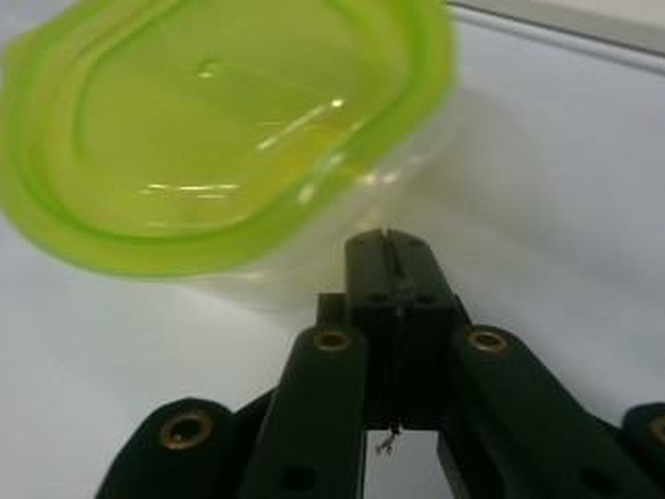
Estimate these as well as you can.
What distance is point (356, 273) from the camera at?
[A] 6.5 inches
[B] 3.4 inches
[B]
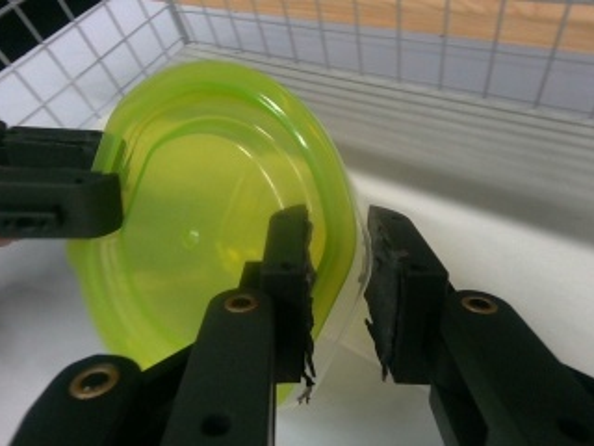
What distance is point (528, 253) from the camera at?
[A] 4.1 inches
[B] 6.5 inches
[B]
